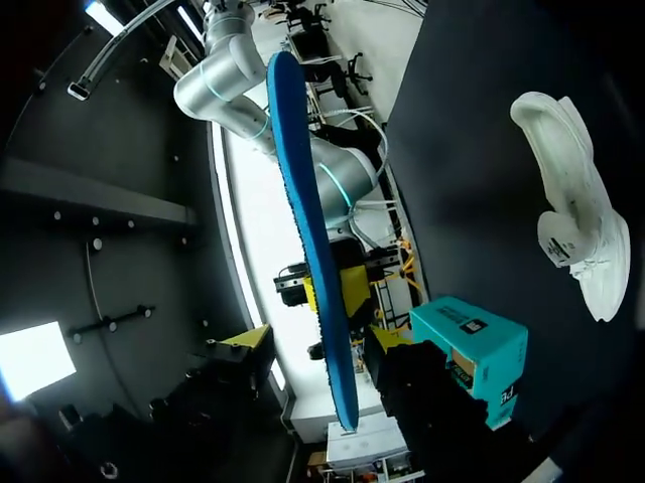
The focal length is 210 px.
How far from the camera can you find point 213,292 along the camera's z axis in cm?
299.9

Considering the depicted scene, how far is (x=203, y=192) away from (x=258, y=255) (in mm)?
1412

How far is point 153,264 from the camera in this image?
2.12 metres

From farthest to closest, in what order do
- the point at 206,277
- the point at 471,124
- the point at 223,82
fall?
the point at 206,277, the point at 471,124, the point at 223,82

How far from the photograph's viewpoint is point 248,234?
3.35 m

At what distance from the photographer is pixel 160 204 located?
6.767 ft

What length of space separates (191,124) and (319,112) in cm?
248.8

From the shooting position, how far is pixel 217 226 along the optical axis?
3.04 m

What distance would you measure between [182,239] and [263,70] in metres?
3.32

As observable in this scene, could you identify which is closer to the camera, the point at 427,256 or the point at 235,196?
the point at 427,256

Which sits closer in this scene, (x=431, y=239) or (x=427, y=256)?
(x=431, y=239)

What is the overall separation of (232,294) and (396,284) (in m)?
2.56

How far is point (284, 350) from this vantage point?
3.31m

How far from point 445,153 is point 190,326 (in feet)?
10.92

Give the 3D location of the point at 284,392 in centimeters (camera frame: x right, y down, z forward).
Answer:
(-64.5, 263.9, 314.8)

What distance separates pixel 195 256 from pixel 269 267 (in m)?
1.26

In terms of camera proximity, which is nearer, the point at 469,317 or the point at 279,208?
the point at 469,317

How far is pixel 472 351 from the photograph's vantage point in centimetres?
29.1

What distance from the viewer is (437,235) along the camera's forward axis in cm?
62.8

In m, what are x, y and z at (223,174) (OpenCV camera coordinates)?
(-1.614, -1.203, 3.130)

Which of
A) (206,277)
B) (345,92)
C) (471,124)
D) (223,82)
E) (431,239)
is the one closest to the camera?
(223,82)

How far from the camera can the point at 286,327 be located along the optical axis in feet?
10.80

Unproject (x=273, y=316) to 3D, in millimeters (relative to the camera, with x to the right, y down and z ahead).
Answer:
(-769, 1144, 3312)
